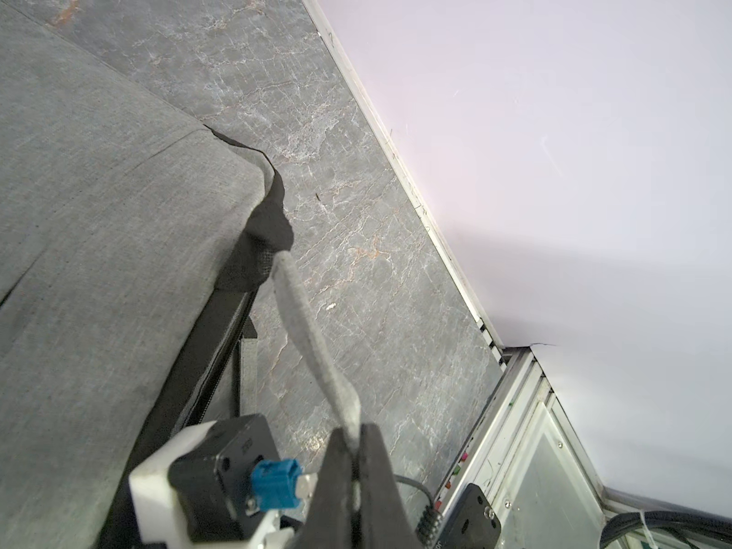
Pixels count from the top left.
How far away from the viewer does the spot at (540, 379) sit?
It's 531 mm away.

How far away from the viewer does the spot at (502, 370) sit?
It's 484 mm away.

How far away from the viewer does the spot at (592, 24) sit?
It's 289 mm away.

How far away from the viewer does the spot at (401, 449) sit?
It's 349 mm away.

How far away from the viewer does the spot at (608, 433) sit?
It's 512 mm away.

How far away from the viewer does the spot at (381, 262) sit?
It's 387 mm away.

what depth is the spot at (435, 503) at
It's roughly 357 mm from the lens.

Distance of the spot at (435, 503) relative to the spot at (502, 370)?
209 mm or so.

